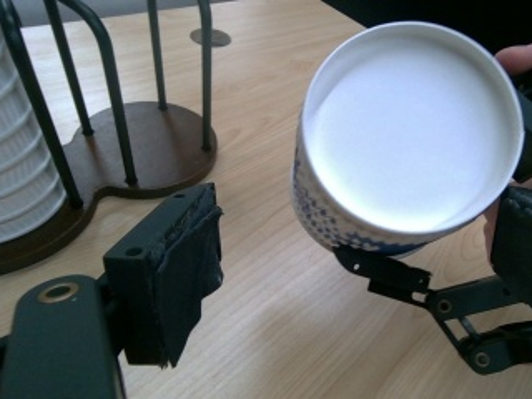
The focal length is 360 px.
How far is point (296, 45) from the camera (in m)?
0.48
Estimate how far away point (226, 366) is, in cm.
20.3
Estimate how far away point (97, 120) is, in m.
0.29
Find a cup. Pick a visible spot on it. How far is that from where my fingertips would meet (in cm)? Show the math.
Where the fingertips would meet: at (351, 223), depth ≈ 11.4 cm
Cup: at (409, 132), depth ≈ 10.2 cm
Ahead = object depth − fingertip depth = 10.2 − 11.4 = -1.2 cm
Right of the fingertips ≈ 1.6 cm
Down from the fingertips ≈ -2.7 cm
Straight-line distance = √(ahead² + right² + down²) = √((-1.2)² + 1.6² + (-2.7)²) = 3.4 cm
